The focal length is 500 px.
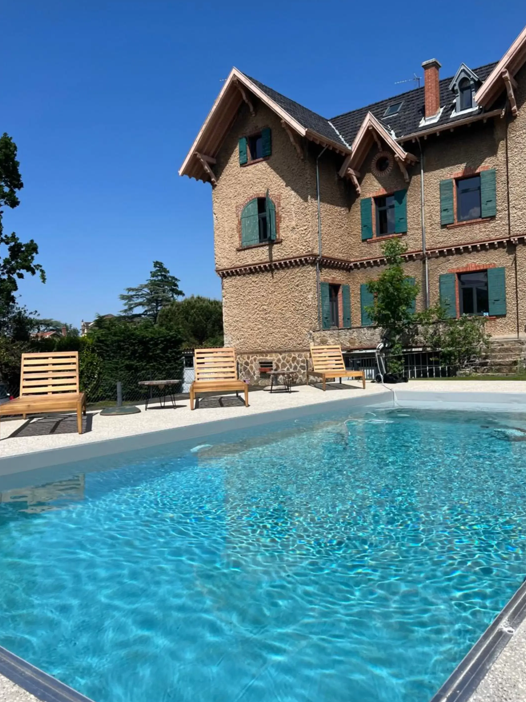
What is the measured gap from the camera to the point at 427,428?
8.46 metres

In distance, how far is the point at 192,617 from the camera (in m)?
2.94

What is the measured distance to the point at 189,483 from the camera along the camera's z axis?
568cm

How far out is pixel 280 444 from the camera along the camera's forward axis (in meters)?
7.60

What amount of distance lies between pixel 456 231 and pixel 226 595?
1783cm

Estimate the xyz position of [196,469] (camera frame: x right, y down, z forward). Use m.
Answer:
(-0.83, 1.48, 6.26)

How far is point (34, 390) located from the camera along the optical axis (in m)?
8.58

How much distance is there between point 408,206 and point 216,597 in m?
18.8

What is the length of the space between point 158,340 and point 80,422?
724 centimetres

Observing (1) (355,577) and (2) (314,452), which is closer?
(1) (355,577)

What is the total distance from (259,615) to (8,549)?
7.51 feet

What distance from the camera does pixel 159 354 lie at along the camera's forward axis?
1470 cm

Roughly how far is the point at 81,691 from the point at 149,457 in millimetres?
4601

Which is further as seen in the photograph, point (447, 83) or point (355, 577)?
point (447, 83)

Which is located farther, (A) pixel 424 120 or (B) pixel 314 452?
(A) pixel 424 120

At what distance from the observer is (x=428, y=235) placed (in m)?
19.0

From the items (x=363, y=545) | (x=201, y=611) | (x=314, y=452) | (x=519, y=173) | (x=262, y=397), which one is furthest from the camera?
(x=519, y=173)

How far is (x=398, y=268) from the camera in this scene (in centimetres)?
1528

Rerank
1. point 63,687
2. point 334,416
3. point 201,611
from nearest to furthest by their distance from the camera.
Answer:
point 63,687 < point 201,611 < point 334,416

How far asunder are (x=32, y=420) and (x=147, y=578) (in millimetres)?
7419

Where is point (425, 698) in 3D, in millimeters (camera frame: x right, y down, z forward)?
(697, 1491, 2150)

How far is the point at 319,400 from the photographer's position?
10.6 meters

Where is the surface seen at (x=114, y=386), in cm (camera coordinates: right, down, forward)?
(-413, 98, 1405)
